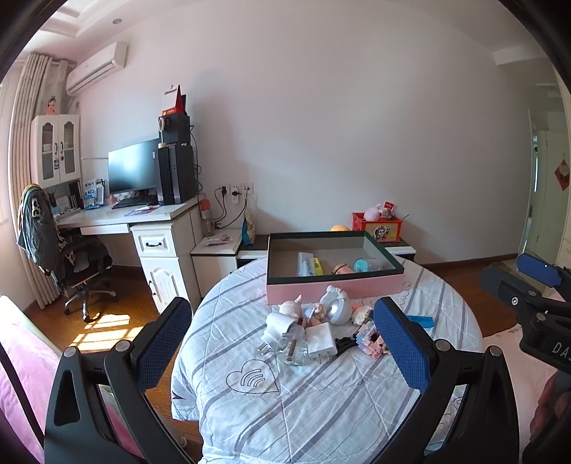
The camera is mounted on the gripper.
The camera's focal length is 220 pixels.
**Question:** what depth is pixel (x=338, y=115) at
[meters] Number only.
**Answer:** 1.36

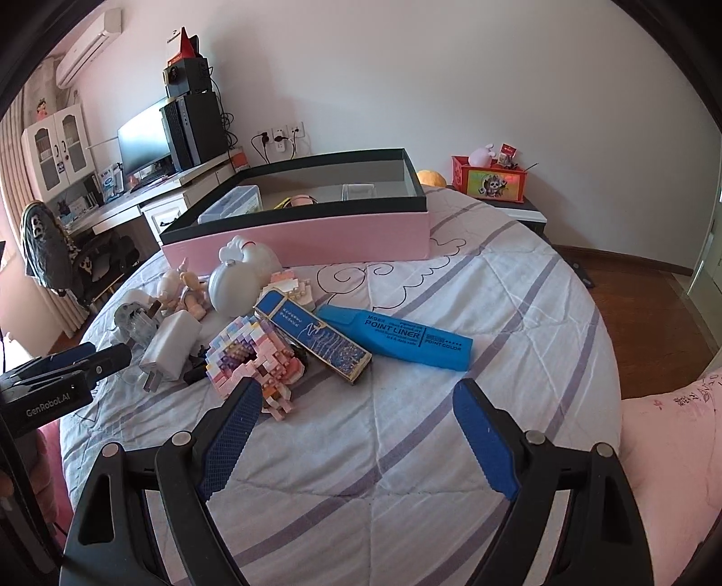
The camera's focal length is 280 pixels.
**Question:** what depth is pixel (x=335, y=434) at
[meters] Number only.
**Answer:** 0.13

